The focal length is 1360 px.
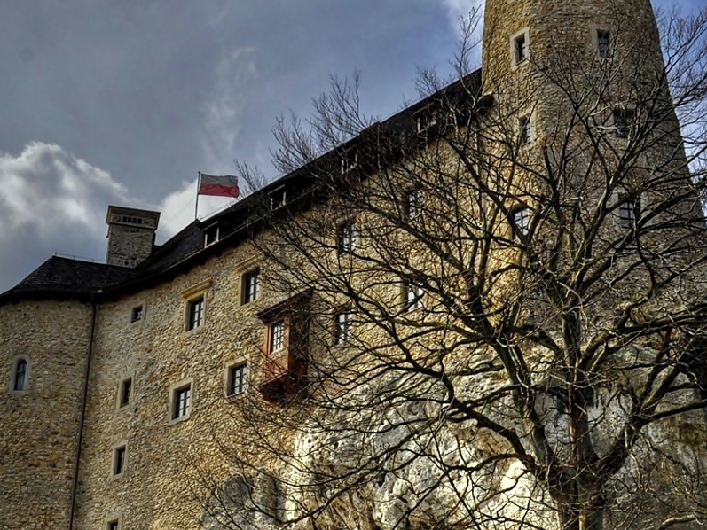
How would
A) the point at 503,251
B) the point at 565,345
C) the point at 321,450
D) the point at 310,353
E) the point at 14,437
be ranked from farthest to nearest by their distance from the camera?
1. the point at 14,437
2. the point at 310,353
3. the point at 503,251
4. the point at 321,450
5. the point at 565,345

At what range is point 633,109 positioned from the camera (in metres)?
19.5

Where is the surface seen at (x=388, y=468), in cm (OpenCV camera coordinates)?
(42, 240, 1591)

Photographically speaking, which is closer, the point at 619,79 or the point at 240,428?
the point at 619,79

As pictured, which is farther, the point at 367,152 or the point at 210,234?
the point at 210,234

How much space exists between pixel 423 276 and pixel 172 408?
16046 mm

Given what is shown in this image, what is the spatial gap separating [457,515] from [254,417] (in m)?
3.56

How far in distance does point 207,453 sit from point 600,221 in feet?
48.7

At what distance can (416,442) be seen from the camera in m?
19.2

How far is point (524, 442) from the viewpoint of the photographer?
70.3 feet

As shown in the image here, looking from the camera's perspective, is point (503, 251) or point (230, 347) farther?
point (230, 347)

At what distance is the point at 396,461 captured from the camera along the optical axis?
18509mm

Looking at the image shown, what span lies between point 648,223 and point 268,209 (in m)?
8.10

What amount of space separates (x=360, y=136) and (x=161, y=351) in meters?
14.2

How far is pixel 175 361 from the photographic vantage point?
104 feet

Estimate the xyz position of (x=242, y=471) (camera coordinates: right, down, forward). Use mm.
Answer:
(-2190, 4092, 26613)

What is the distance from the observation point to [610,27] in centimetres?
2765

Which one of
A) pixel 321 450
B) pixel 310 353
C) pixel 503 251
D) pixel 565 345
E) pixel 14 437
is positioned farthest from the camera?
pixel 14 437

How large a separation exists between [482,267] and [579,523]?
3.11 meters

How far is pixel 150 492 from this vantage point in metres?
29.9

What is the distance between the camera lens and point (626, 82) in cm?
2095

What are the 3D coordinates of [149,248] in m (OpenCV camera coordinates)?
(-5.82, -0.46, 38.62)

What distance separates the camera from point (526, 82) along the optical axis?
1035 inches
